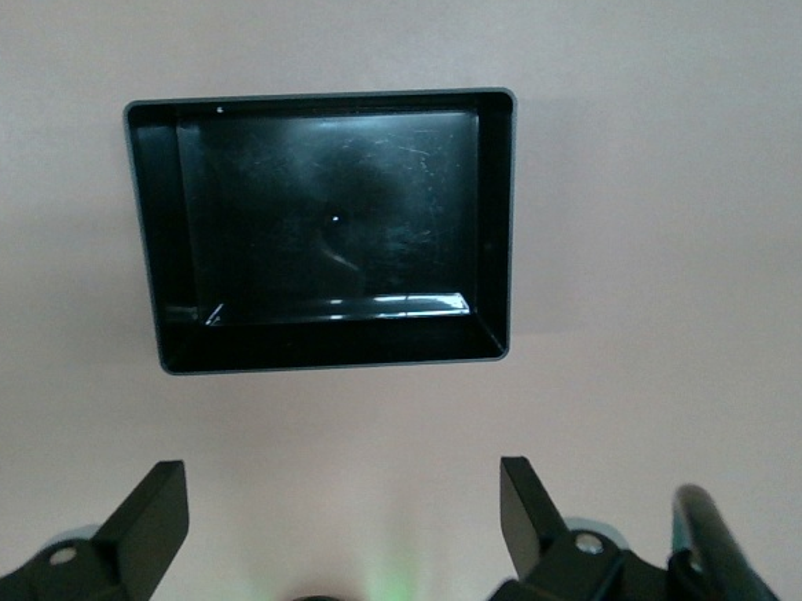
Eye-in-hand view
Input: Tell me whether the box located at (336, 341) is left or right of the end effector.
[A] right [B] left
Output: [B] left
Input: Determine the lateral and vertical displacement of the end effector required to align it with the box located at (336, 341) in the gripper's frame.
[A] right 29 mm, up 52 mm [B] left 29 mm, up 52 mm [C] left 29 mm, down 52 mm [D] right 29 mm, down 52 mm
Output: [C] left 29 mm, down 52 mm
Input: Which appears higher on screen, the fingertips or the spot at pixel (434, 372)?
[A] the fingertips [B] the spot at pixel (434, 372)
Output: [B] the spot at pixel (434, 372)
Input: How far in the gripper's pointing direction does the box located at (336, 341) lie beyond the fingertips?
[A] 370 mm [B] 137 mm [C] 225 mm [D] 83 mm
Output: [A] 370 mm
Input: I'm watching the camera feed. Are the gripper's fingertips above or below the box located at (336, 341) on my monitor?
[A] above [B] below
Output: [B] below
